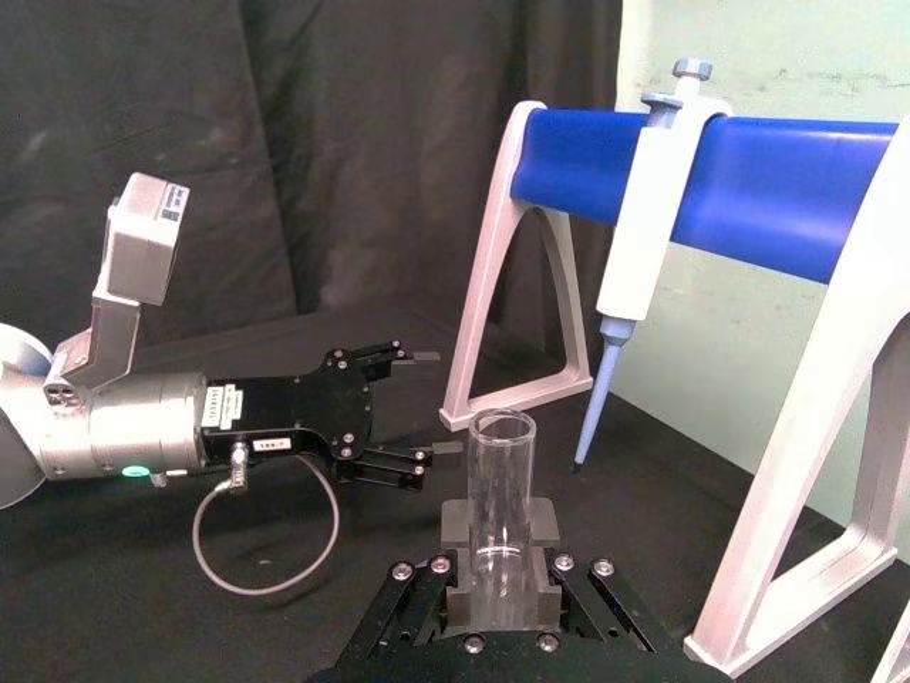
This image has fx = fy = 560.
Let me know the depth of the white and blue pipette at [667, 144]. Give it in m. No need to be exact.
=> 0.29 m
